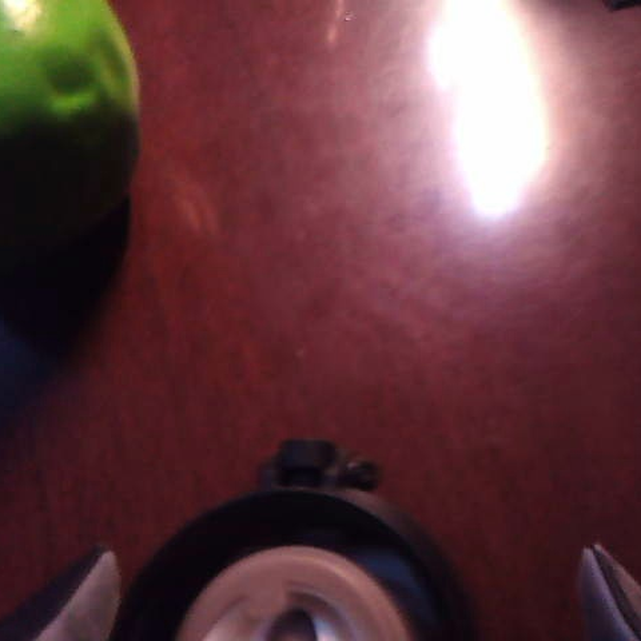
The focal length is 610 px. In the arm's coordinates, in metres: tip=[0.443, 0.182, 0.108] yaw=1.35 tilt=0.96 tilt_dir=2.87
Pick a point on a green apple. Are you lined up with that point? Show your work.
Green apple: pixel (54, 76)
Spot straight below the gripper: (351, 557)
Gap right in the image ≈ -0.064 m
Gap up in the image ≈ 0.087 m
Image right, in the arm's axes = (cos(yaw), sin(yaw)) = (cos(1.35), sin(1.35)) = (0.219, 0.976)
Image up, in the arm's axes = (-sin(yaw), cos(yaw)) = (-0.976, 0.219)
Move = gap right · image right + gap up · image up = -0.064 · (0.219, 0.976) + 0.087 · (-0.976, 0.219) = (-0.099, -0.043) m
New position = tip + move = (0.443, 0.182) + (-0.099, -0.043) = (0.344, 0.139) m
Length of the move = √((-0.099)² + (-0.043)²) = 0.108 m
Lined up (within 0.02 m)? 0.108 ≥ 0.02, so no
